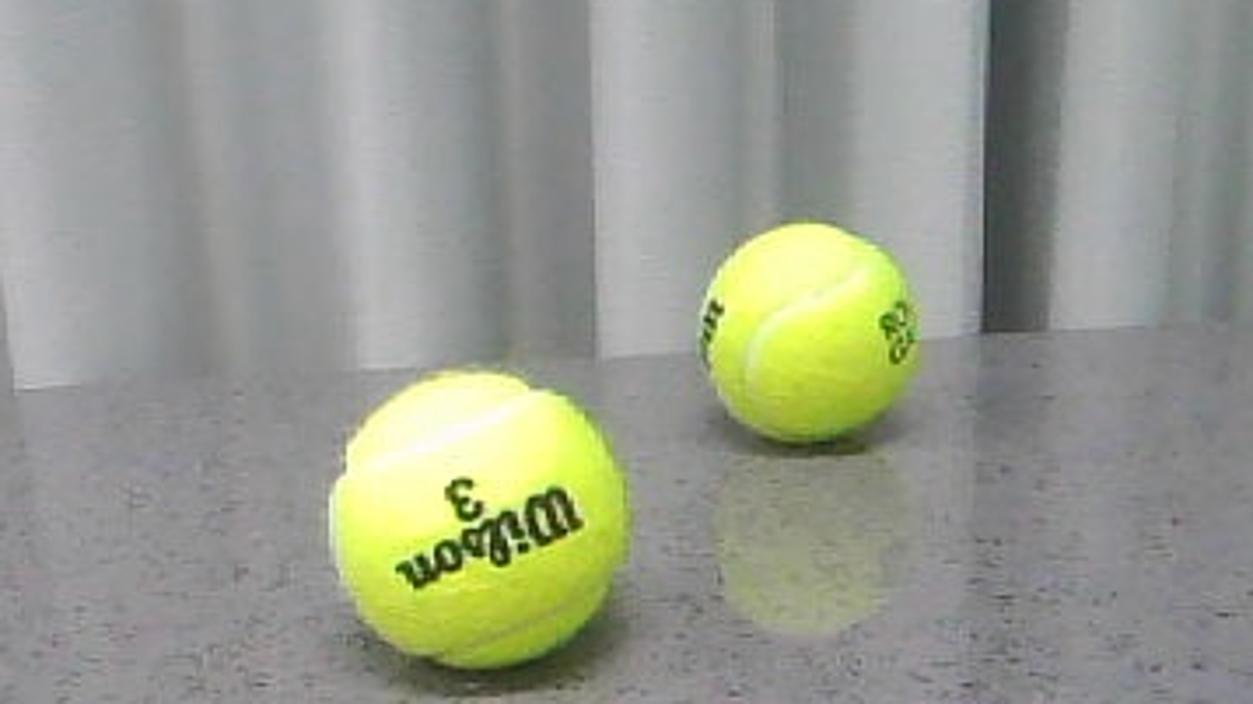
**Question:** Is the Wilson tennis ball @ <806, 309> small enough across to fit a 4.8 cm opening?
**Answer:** no

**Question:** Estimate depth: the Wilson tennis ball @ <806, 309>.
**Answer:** around 51.0 cm

